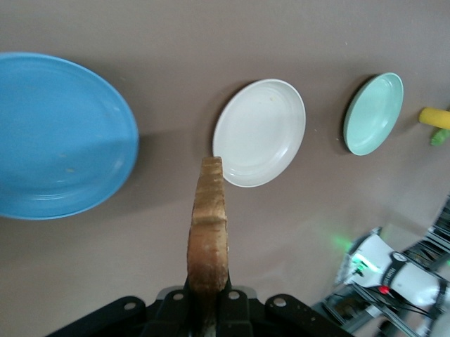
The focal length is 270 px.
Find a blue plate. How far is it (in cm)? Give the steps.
Location: (69, 130)
Endpoints: (69, 62), (69, 215)
Span in pixels = 215 - 62 = 153 px
Physical span ≈ 19.5 cm
Distance = focal length × physical span / span in pixels = 270 × 19.5 / 153 = 34.4 cm
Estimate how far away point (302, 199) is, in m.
0.68
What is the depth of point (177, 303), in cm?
11.2
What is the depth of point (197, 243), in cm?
11.9
